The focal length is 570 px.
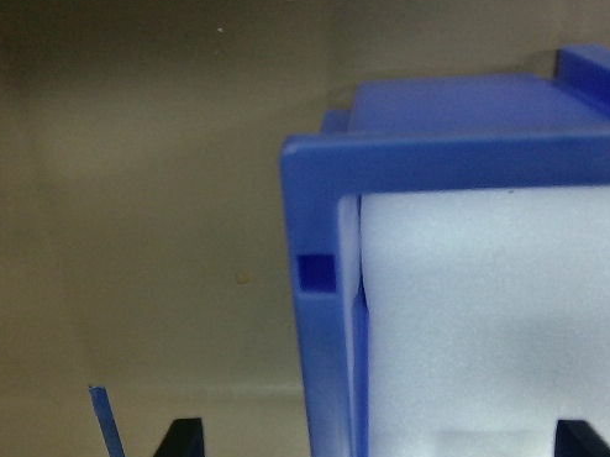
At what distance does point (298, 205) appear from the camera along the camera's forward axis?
0.12 meters

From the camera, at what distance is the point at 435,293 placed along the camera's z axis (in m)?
0.25

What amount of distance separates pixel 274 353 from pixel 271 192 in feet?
0.30

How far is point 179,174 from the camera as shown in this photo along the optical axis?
0.27 meters

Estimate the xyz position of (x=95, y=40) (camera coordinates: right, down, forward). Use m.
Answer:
(-0.088, -0.079, 0.245)

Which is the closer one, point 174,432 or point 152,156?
point 174,432

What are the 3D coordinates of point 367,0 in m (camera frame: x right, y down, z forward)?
(0.025, -0.090, 0.228)

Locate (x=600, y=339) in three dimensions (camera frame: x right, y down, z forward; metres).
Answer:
(0.133, 0.050, 0.251)

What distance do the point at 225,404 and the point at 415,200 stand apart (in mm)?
164

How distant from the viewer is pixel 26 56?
0.25 metres

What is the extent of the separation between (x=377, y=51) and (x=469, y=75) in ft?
0.13

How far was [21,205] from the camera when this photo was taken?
280 millimetres

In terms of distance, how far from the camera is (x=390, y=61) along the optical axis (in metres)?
0.23

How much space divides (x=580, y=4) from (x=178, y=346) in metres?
0.24

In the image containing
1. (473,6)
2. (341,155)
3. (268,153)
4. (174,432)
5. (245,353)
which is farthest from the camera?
(245,353)

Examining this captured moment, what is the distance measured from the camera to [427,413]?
275 mm

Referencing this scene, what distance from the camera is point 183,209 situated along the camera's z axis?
27.2cm

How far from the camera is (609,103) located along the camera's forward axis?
179mm

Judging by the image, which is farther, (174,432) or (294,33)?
(294,33)

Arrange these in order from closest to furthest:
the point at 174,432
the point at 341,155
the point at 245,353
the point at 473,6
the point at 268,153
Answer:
the point at 341,155 → the point at 174,432 → the point at 473,6 → the point at 268,153 → the point at 245,353

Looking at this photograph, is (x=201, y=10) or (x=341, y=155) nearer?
(x=341, y=155)

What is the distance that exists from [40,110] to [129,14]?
6.1 cm

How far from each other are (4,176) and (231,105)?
0.12m
